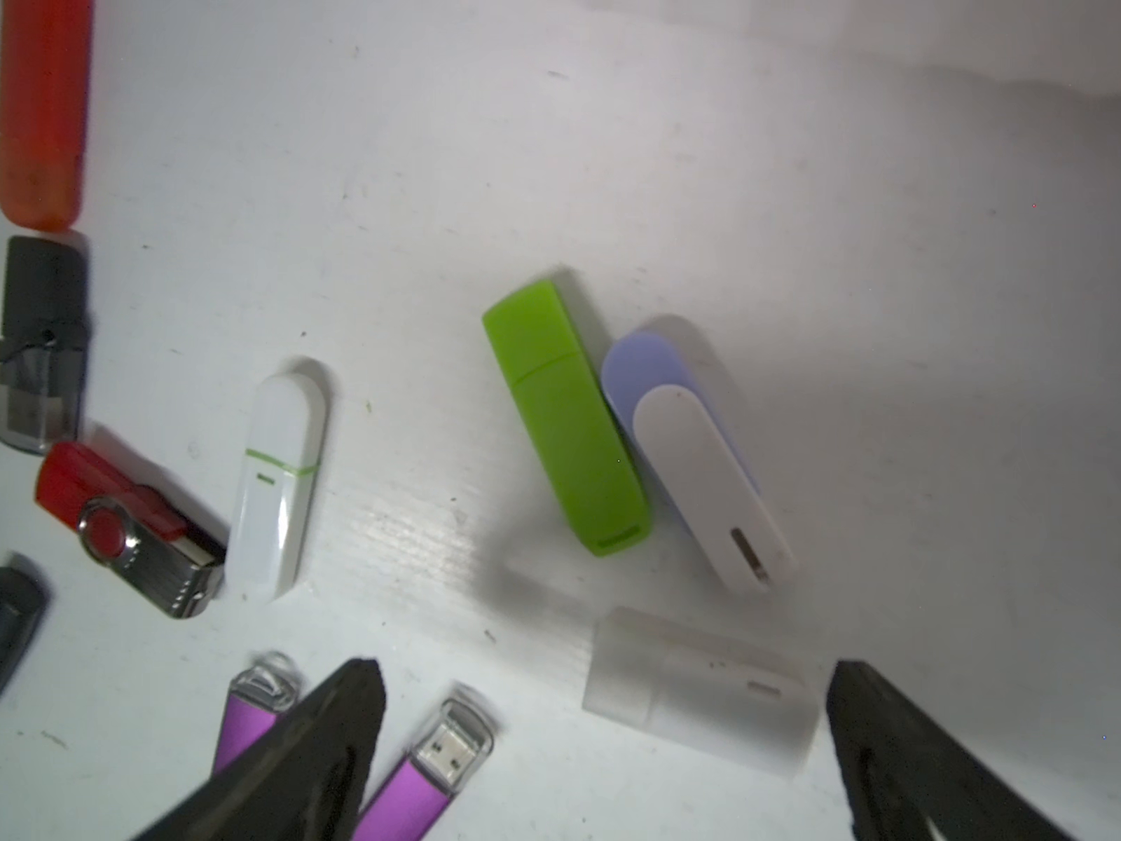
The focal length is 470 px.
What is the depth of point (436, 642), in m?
0.124
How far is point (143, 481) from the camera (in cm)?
13.0
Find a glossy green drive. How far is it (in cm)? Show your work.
Pixel: (528, 325)
Edges: (514, 292), (623, 548)
Span in the image = √((623 - 514)² + (548 - 292)²) = 278 px
True span ≈ 5.7 cm
Distance = focal length × true span / span in the image = 470 × 5.7 / 278 = 9.6 cm
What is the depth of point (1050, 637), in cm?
10.1
